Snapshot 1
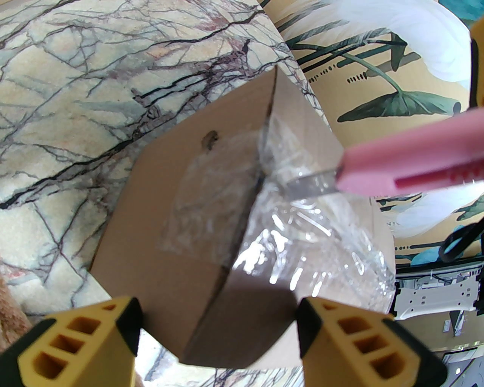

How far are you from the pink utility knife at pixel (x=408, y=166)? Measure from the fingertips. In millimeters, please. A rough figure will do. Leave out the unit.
84
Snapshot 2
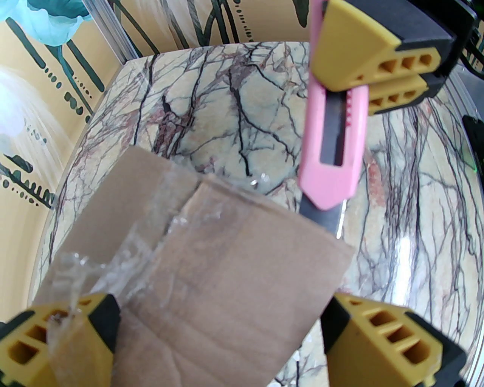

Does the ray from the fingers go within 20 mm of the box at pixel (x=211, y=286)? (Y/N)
Y
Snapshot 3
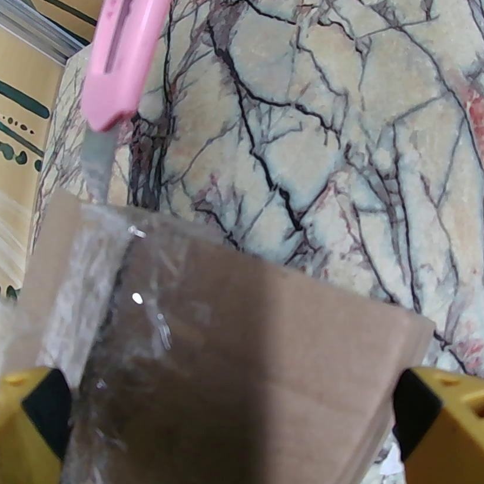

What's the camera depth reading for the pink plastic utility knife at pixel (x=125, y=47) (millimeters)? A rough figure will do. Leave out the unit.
98
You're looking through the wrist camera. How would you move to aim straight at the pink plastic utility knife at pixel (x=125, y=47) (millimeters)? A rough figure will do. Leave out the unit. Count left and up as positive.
[+22, +75]
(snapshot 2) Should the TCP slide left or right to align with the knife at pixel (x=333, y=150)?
right
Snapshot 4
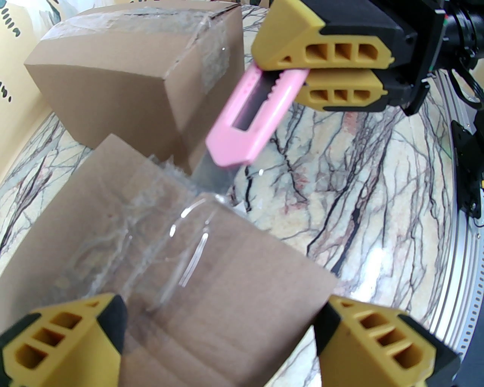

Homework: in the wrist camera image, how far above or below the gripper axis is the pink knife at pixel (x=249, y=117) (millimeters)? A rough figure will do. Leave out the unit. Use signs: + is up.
+61
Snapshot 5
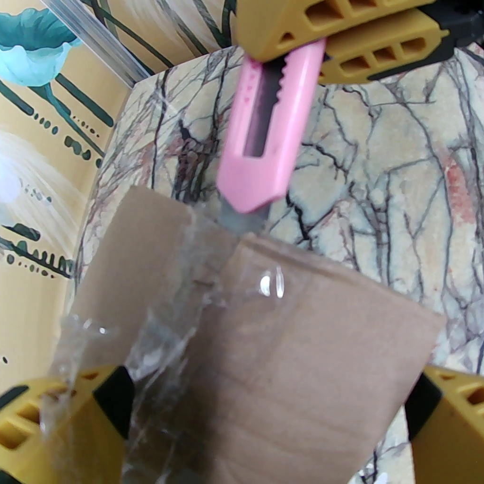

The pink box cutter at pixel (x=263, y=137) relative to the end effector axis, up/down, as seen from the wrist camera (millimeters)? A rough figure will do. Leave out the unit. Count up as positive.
+65
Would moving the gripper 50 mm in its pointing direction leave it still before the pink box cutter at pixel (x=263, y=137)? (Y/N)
N
